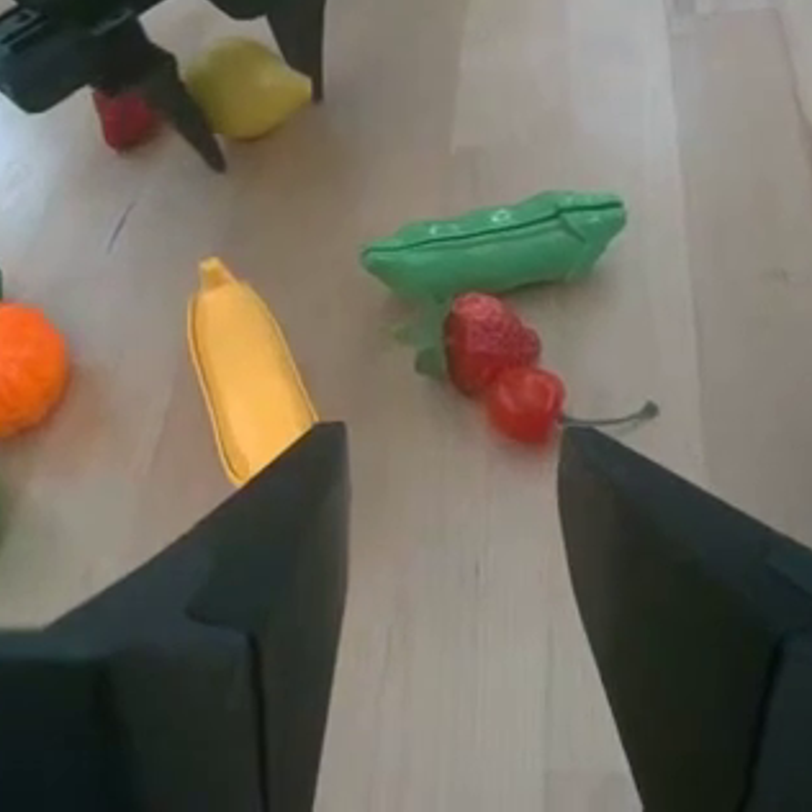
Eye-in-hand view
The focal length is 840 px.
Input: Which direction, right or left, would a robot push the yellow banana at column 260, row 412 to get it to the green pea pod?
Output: right
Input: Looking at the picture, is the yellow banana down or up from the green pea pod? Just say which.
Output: down
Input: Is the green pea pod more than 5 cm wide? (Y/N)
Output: N
